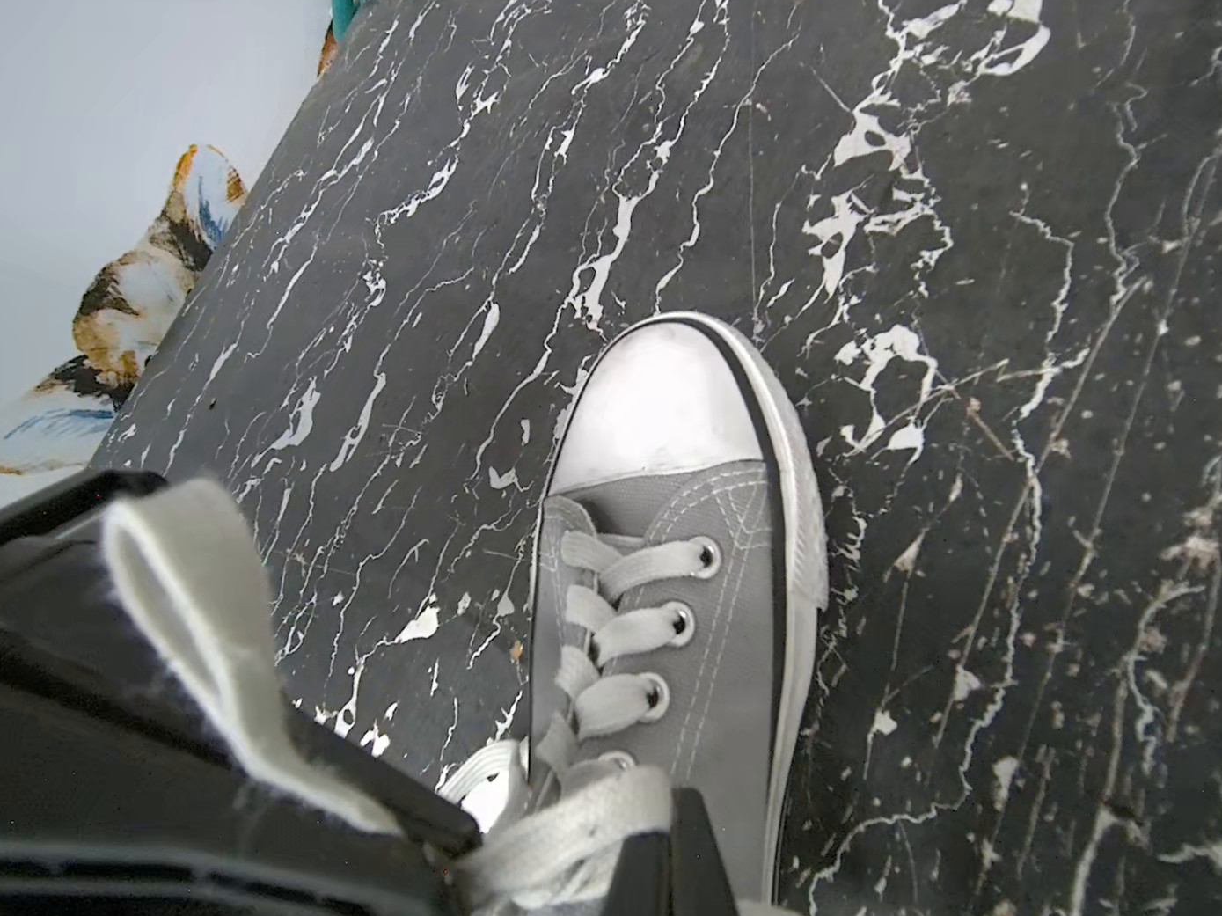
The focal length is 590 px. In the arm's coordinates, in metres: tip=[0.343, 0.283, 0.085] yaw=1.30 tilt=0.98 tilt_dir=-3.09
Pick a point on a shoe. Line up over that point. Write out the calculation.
Shoe: at (676, 578)
Going straight down, the gripper lands at: (703, 824)
Gap right in the picture: about -0.030 m
Gap up in the picture: about 0.057 m
Picture right, in the arm's axes = (cos(yaw), sin(yaw)) = (cos(1.30), sin(1.30)) = (0.267, 0.964)
Picture up, in the arm's axes = (-sin(yaw), cos(yaw)) = (-0.964, 0.267)
Move = gap right * picture right + gap up * picture up = -0.030 * (0.267, 0.964) + 0.057 * (-0.964, 0.267) = (-0.063, -0.014) m
New position = tip + move = (0.343, 0.283) + (-0.063, -0.014) = (0.280, 0.269) m
Distance to move = sqrt((-0.063)^2 + (-0.014)^2) = 0.065 m
Already lined up (within 0.02 m)? 0.065 >= 0.02, so no
